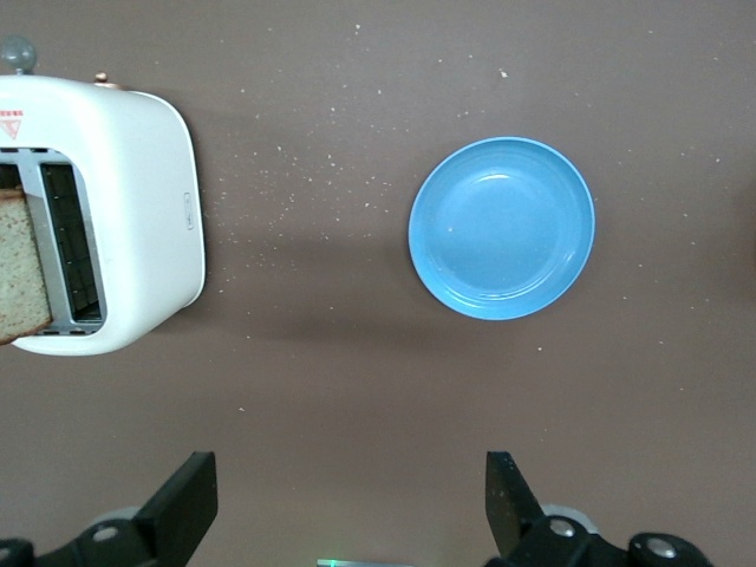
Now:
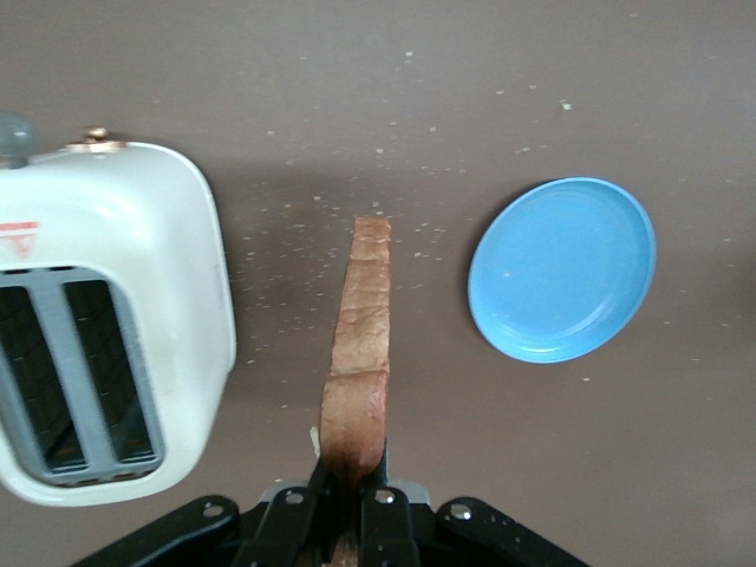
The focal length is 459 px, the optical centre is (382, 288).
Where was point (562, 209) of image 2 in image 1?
[502, 170]
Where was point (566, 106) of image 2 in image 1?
[503, 75]
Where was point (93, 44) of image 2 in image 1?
[112, 17]
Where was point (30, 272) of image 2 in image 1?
[19, 151]
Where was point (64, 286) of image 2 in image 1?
[41, 166]
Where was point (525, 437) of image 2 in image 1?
[477, 402]
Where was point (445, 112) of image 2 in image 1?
[391, 78]
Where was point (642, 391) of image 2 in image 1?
[602, 369]
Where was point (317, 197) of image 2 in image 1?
[279, 148]
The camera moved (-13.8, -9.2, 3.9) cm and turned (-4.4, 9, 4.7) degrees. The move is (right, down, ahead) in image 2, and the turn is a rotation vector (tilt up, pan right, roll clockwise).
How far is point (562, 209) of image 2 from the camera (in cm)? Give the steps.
In image 1: (502, 170)
Lens distortion: small
Without the rotation = (502, 170) rotated by (4.4, -9, -4.7) degrees = (418, 129)
Disparity in x = 418 - 562 = -144 px
Pixels from centre = 418 - 382 = 36 px
Depth = (focal length * move right - pixels from centre * move ahead) / disparity = (459 * (-13.8) - 36 * 3.9) / (-144) = (-6334.2 - 140.4) / (-144) = -6474.6 / (-144) = 45.0 cm
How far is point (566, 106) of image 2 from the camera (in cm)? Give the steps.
In image 1: (503, 75)
Lens distortion: small
Without the rotation = (503, 75) rotated by (4.4, -9, -4.7) degrees = (412, 30)
Disparity in x = 412 - 566 = -154 px
Pixels from centre = 412 - 382 = 30 px
Depth = (focal length * move right - pixels from centre * move ahead) / disparity = (459 * (-13.8) - 30 * 3.9) / (-154) = (-6334.2 - 117) / (-154) = -6451.2 / (-154) = 41.9 cm
